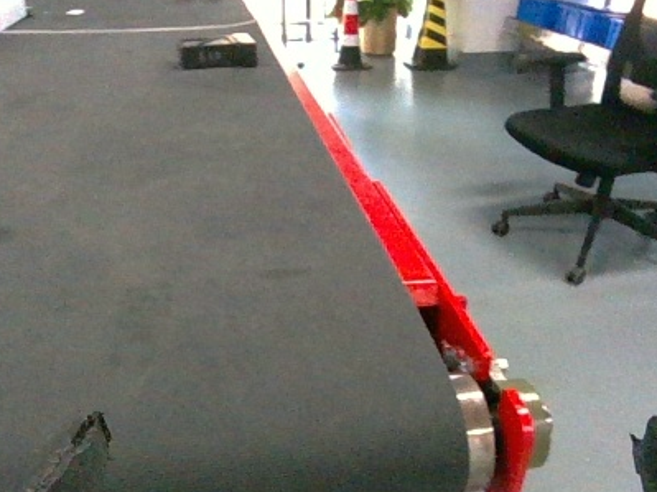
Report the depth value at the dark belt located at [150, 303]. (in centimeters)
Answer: roughly 53.8cm
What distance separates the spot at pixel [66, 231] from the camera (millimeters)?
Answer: roughly 651mm
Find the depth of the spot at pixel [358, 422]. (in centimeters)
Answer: roughly 43.5cm
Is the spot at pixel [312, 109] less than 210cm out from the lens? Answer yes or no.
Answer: yes
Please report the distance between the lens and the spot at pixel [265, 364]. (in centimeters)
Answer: roughly 47.3cm
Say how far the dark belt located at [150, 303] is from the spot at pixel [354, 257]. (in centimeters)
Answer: roughly 19.1cm
